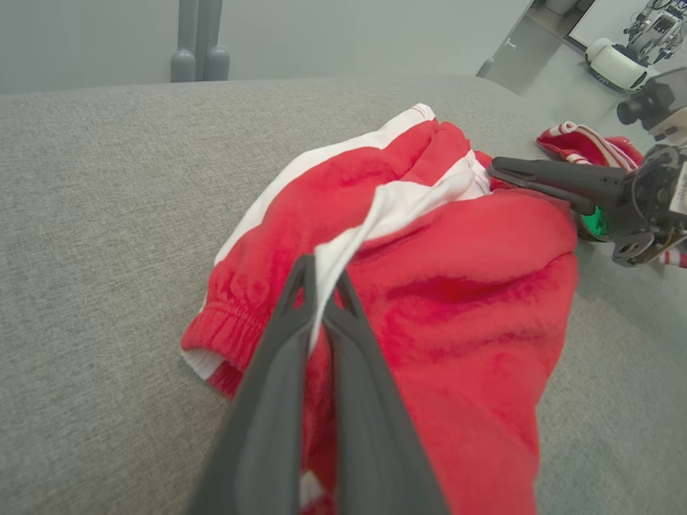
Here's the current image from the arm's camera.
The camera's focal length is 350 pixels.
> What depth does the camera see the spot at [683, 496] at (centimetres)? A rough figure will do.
About 22 centimetres from the camera.
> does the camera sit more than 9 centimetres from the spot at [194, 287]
Yes
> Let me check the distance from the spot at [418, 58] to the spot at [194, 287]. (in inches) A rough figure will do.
Roughly 35 inches.
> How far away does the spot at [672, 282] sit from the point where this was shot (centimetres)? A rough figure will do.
37 centimetres, roughly.
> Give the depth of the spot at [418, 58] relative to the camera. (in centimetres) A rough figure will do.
I'd say 86 centimetres.
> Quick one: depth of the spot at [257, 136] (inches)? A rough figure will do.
9 inches from the camera.
